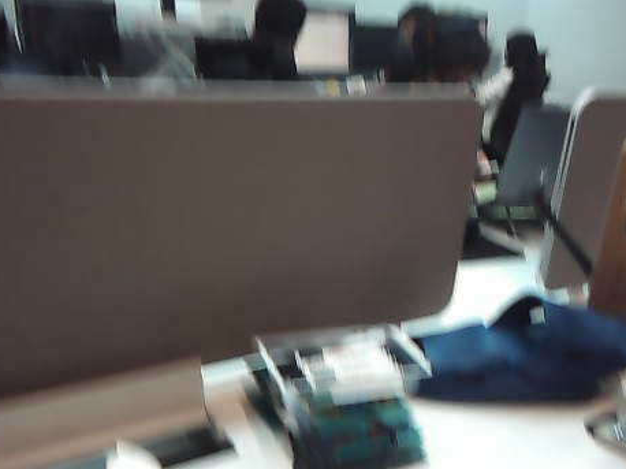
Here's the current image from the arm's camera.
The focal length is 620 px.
Say the depth of the point at [249, 34].
Answer: 2.32 m
Could you estimate how far the point at [8, 249] is from the camera?
Answer: 0.58 m
depth from camera for the point at [607, 69]
Answer: 4.87 m
How far do you reckon the point at [607, 69] is from the point at [238, 43]?
Answer: 3.66 m
distance camera the point at [606, 78]
Answer: 4.89 m
farther from camera: the point at [144, 255] or the point at [238, 43]?
Answer: the point at [238, 43]
